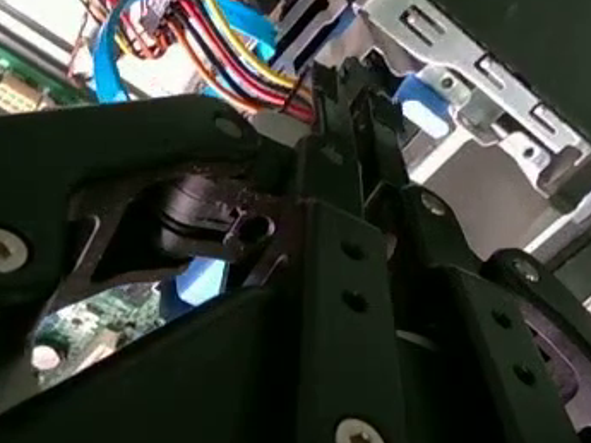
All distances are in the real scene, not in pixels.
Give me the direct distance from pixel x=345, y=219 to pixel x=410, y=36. 8.2 cm.
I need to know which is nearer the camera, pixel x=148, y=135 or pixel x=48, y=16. Pixel x=148, y=135.
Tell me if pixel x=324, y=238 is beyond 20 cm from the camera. No.
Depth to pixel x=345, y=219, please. 9.9 cm.
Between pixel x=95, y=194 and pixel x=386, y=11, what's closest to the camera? Pixel x=95, y=194.
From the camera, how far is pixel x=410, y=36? 16.4 cm.
